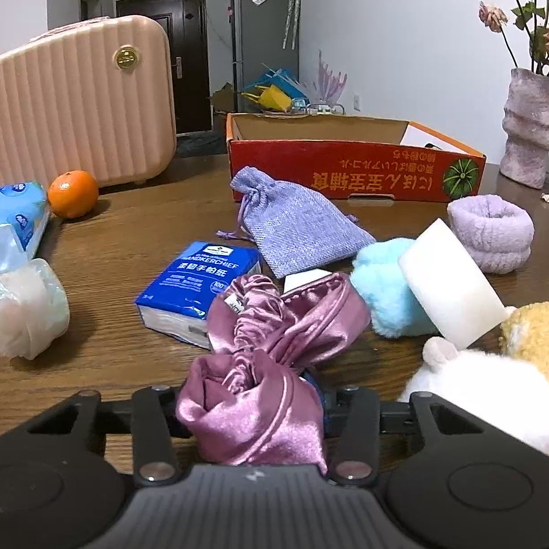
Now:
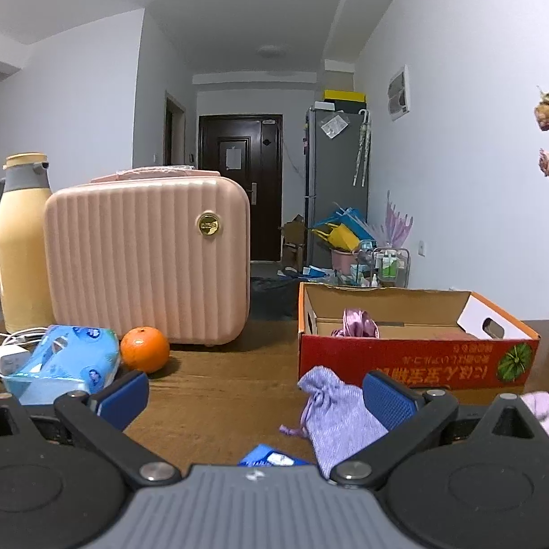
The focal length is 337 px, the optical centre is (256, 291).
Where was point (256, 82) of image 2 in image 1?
out of view
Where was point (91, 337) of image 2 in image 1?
[17, 191]
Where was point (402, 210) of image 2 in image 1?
[335, 68]
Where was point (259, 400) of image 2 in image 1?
[193, 216]
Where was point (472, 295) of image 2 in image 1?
[411, 124]
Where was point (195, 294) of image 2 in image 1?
[118, 129]
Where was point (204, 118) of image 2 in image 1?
[121, 2]
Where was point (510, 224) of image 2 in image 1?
[449, 78]
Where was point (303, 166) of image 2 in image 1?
[229, 34]
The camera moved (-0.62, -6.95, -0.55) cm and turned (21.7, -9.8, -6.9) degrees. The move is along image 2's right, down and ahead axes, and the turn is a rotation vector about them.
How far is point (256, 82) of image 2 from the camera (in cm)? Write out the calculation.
Same point in image 1: out of view, so can't triangulate
Depth: about 402.7 cm
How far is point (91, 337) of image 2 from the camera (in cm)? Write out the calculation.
Same point in image 1: (17, 191)
Lens distortion: too large to triangulate
Depth: about 36.3 cm
